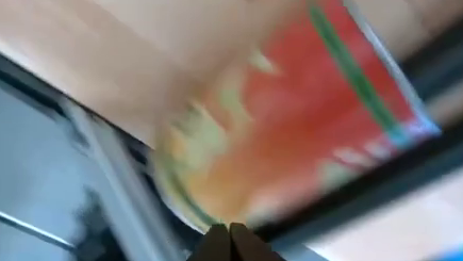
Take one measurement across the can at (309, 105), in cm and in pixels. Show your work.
Physical span ≈ 10.3 cm
Opposite edges: (164, 200), (388, 54)
Span in the image = √((388 − 164)² + (200 − 54)²) = 267 px
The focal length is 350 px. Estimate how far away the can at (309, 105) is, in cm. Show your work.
Depth = focal length × physical span / span in the image = 350 × 10.3 / 267 = 13.5 cm
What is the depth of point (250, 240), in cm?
9.1
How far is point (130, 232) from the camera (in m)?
0.18
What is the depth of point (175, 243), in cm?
18.4
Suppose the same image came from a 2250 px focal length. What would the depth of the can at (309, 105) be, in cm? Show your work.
Depth = focal length × physical span / span in the image = 2250 × 10.3 / 267 = 86.8 cm
